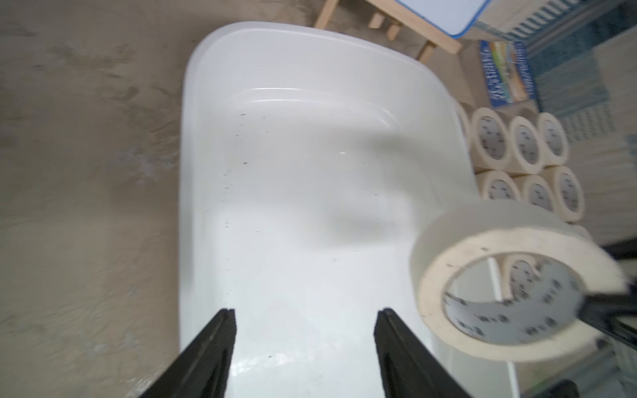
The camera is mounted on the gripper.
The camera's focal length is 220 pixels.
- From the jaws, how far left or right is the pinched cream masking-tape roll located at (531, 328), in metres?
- Right 0.156 m
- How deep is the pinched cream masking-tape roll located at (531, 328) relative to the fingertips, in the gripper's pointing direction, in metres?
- 0.037 m
